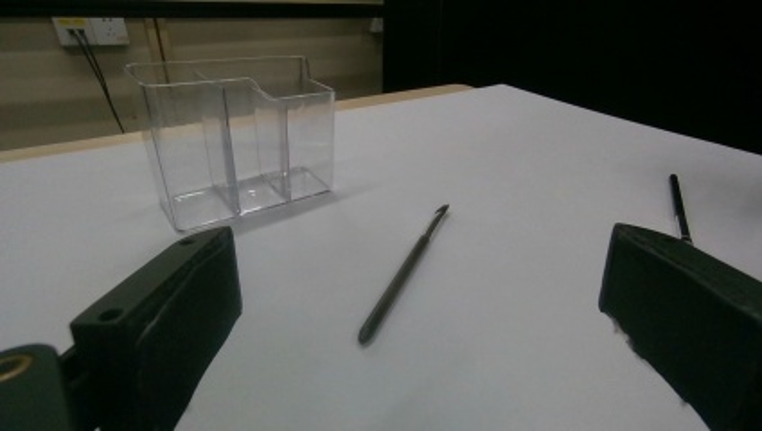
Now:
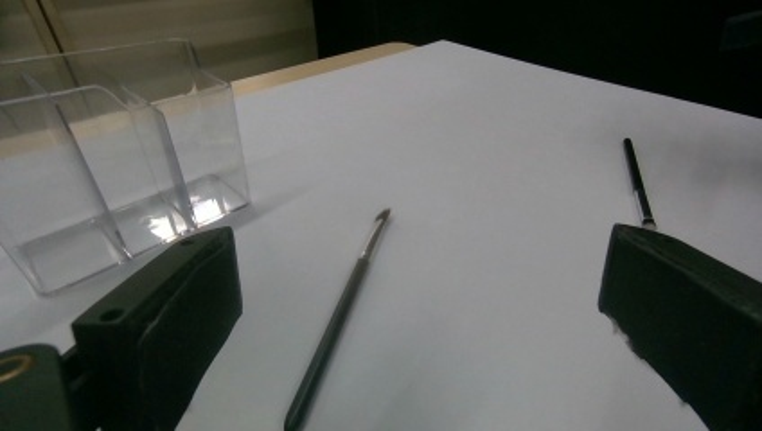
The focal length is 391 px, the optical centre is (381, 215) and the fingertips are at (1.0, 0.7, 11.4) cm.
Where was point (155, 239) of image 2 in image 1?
[257, 209]
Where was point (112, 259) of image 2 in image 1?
[228, 214]
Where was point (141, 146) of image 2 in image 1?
[256, 140]
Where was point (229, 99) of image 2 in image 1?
[331, 105]
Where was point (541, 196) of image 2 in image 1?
[585, 211]
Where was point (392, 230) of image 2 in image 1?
[449, 222]
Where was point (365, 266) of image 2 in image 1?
[426, 244]
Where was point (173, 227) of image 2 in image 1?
[274, 199]
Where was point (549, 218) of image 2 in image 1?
[590, 228]
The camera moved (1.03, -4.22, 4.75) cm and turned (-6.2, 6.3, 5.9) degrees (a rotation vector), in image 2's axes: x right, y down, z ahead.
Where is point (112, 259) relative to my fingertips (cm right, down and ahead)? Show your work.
Same point in image 1: (228, 214)
Lens distortion: small
Without the rotation = (228, 214) rotated by (6.2, -6.3, -5.9) degrees = (174, 189)
Shift in y = 189 - 259 = -70 px
Pixels from centre = 189 - 215 = -26 px
Depth = (focal length * move down - pixels from centre * move ahead) / shift = (391 * (-4.22) - (-26) * 4.75) / (-70) = (-1650.02 - (-123.5)) / (-70) = -1526.52 / (-70) = 21.8 cm
Right of the camera ~ -15.2 cm
Down from the camera ~ 2.5 cm
From the fingertips = (right, down, depth) - fingertips = (-15.2, 2.5, 21.8) - (1.0, 0.7, 11.4) = (-16.2, 1.8, 10.4) cm
Is that point where the fingertips would close? no
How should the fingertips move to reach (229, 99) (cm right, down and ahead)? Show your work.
Same point in image 1: (331, 105)
Lens distortion: small
Without the rotation = (331, 105) rotated by (6.2, -6.3, -5.9) degrees = (270, 63)
Shift in x = 270 - 229 = 41 px
Pixels from centre = 270 - 381 = -111 px
Depth = (focal length * move right - pixels from centre * move ahead) / shift = (391 * 1.03 - (-111) * 4.75) / 41 = (402.73 - (-527.25)) / 41 = 929.98 / 41 = 22.7 cm
Right of the camera = (x - centre x) * depth / focal length = (229 - 381) * 22.7 / 391 = -8.8 cm
Down from the camera = (y - centre y) * depth / focal length = (99 - 215) * 22.7 / 391 = -6.7 cm
From the fingertips = (right, down, depth) - fingertips = (-8.8, -6.7, 22.7) - (1.0, 0.7, 11.4) = (-9.8, -7.4, 11.3) cm
Is that point where the fingertips would close? no
